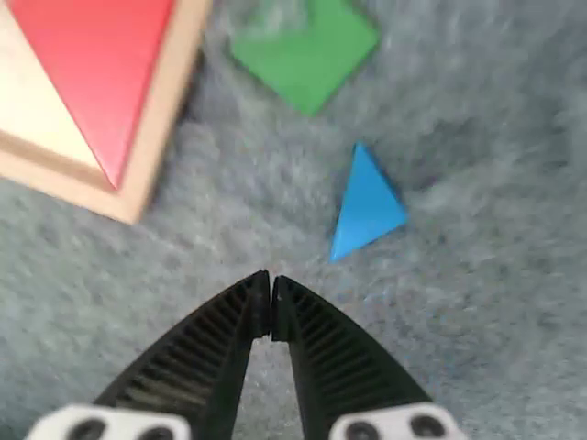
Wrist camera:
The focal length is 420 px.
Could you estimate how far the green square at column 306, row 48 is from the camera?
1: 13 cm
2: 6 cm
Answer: 1: 13 cm
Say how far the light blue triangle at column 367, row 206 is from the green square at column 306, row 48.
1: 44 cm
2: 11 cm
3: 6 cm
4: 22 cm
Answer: 3: 6 cm
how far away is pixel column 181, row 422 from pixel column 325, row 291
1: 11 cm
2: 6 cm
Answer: 1: 11 cm
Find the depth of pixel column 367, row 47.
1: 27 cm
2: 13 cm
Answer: 2: 13 cm
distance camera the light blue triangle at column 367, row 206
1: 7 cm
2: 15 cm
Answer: 2: 15 cm
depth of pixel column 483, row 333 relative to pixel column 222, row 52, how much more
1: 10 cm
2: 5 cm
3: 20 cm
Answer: 2: 5 cm
